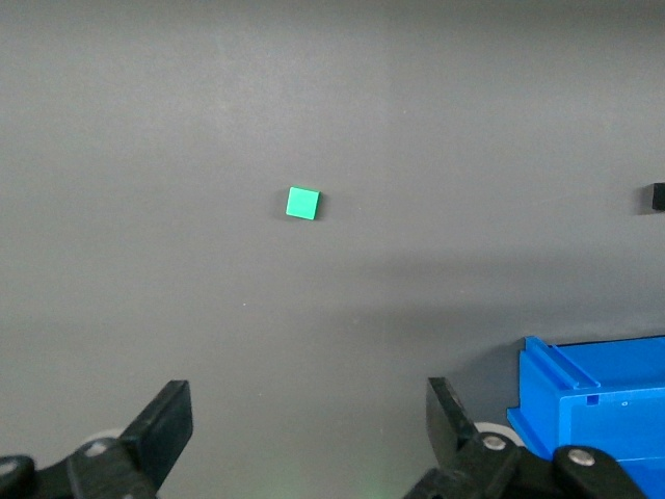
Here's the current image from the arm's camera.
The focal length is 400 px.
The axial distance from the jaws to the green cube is 0.371 m.
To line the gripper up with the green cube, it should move 0.032 m to the left and 0.096 m up.
